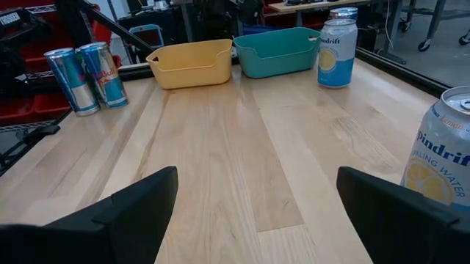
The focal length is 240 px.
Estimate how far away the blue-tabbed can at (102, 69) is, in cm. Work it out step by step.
Real span ~ 13.7 cm
Opposite edges: (92, 43), (117, 107)
Span in the image = sqrt((117 - 92)**2 + (107 - 43)**2) = 69 px
Depth = focal length * real span / span in the image = 240 * 13.7 / 69 = 47.7 cm
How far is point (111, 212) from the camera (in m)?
0.063
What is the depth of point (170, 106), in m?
0.504
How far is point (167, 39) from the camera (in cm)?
270.8
